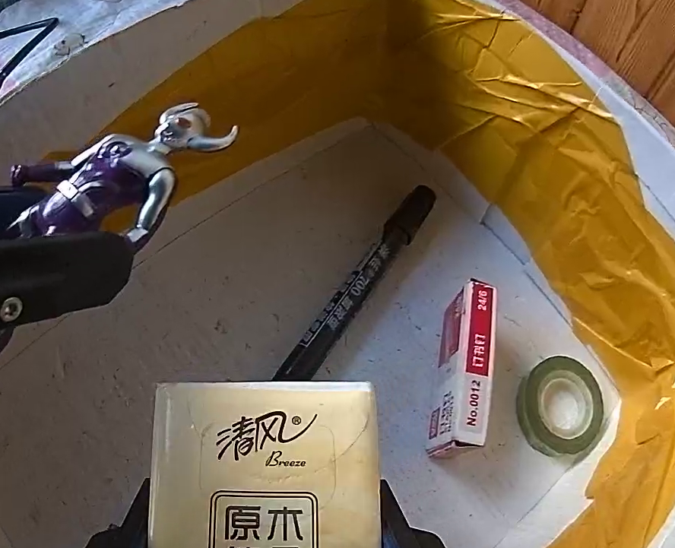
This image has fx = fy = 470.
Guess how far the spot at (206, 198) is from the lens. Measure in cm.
26.8
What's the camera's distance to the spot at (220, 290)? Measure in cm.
24.2
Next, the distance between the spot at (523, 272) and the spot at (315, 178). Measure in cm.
12.8
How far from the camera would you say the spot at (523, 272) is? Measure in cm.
24.7
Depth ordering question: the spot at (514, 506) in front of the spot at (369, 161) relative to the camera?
Yes.
